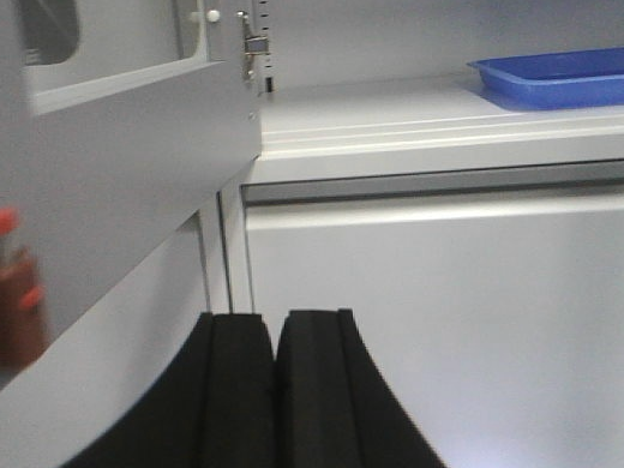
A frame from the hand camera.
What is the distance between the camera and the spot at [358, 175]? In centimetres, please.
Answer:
Around 57.2 cm
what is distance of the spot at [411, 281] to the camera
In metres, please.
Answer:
Around 0.600 m
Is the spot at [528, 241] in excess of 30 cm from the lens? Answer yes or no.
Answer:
Yes
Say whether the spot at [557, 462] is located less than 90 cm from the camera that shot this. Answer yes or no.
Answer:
Yes
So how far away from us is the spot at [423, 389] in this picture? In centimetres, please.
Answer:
Around 64.0 cm
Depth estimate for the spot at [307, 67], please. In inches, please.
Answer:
Around 38.4 in
